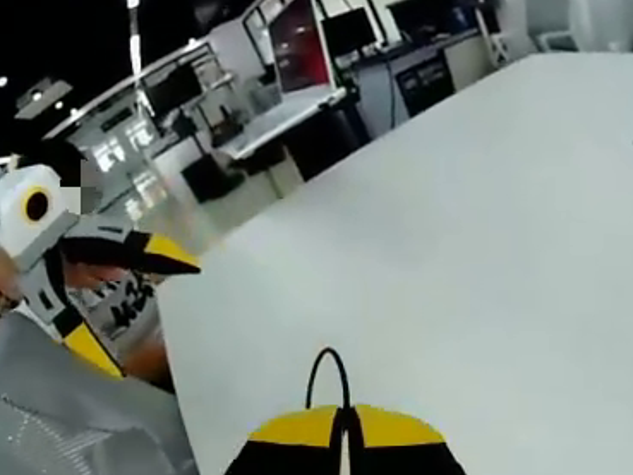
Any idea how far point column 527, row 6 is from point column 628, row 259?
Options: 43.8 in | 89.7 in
89.7 in

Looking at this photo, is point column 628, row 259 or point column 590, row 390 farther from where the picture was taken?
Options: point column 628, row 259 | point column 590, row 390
point column 628, row 259

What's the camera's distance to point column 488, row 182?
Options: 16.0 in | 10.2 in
16.0 in

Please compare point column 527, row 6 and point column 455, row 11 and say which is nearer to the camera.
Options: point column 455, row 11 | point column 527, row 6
point column 527, row 6

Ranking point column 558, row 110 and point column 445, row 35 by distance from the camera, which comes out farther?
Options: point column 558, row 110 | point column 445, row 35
point column 445, row 35

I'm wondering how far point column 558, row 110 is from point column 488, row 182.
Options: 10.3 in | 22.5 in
10.3 in

